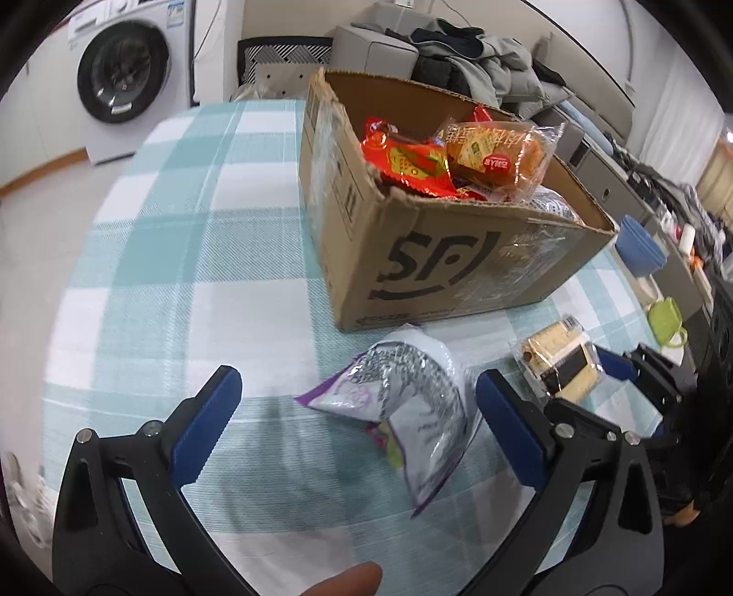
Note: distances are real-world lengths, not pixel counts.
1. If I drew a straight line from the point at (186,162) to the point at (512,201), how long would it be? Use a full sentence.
In the real scene, the point at (186,162) and the point at (512,201) are separated by 37.8 cm, point to point.
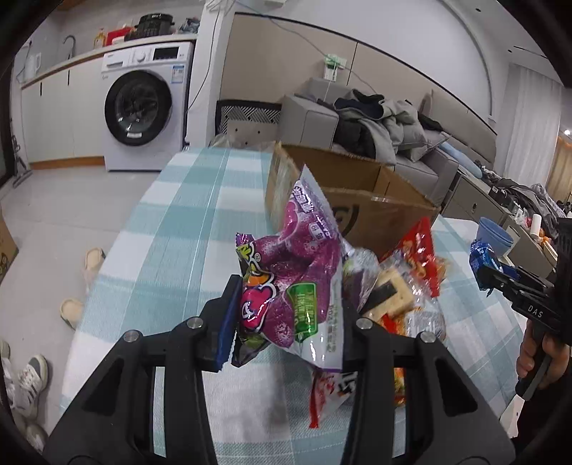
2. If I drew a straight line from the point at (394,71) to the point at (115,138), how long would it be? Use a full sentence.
In the real scene, the point at (394,71) and the point at (115,138) are separated by 294.2 cm, point to point.
